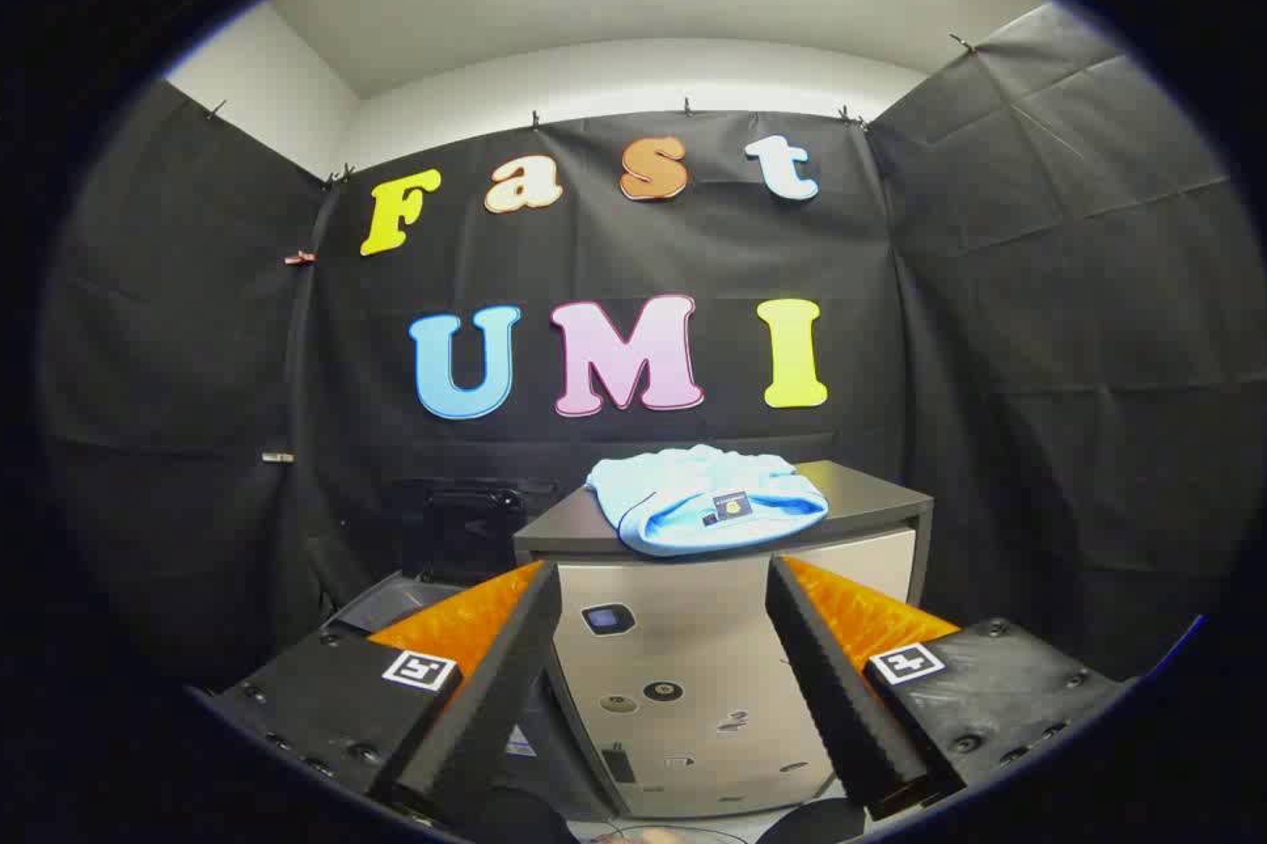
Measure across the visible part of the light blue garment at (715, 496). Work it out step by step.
Actual span: about 21.7 cm
Opposite edges: (604, 512), (812, 483)
Span in the image = sqrt((812 - 604)^2 + (512 - 483)^2) = 210 px
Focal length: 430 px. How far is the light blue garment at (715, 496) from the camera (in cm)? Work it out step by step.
Depth = focal length * actual span / span in the image = 430 * 21.7 / 210 = 44.4 cm
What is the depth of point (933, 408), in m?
0.935
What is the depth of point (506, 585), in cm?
11.9
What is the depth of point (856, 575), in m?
0.352
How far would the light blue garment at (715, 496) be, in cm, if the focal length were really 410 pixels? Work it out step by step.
Depth = focal length * actual span / span in the image = 410 * 21.7 / 210 = 42.4 cm
